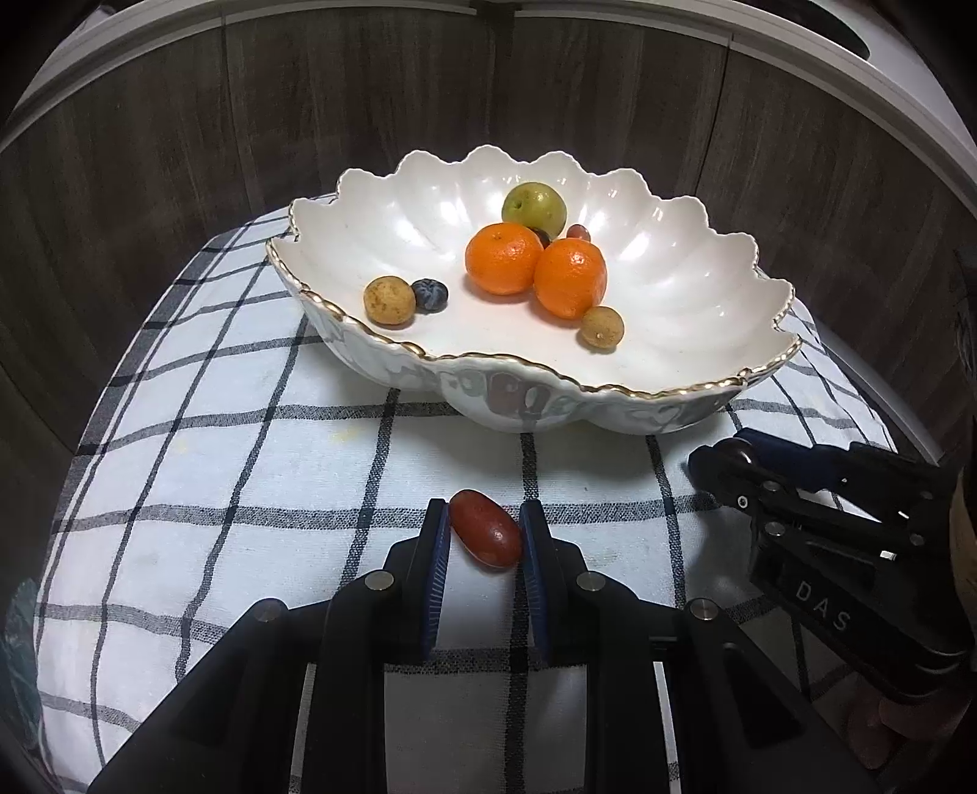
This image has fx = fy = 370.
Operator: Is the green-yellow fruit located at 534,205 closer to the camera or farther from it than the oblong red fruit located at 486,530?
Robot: Farther.
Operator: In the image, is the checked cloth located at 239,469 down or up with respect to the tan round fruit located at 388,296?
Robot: Down.
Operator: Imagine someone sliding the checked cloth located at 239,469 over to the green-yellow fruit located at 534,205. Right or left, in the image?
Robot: Right.
